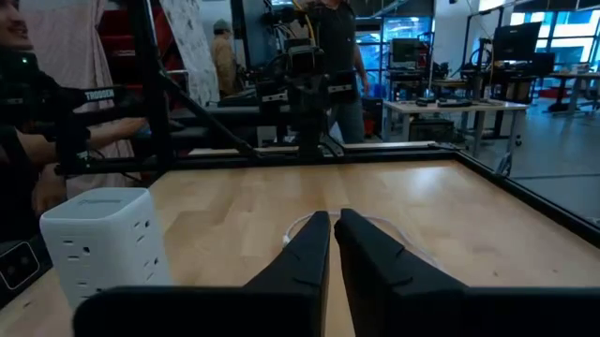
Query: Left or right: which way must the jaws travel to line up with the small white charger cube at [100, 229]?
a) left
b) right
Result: a)
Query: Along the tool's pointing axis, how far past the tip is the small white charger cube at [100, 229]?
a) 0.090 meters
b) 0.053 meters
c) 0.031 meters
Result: a)
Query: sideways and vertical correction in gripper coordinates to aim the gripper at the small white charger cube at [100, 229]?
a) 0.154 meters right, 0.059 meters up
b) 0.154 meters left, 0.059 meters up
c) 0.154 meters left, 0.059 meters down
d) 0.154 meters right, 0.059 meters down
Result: c)
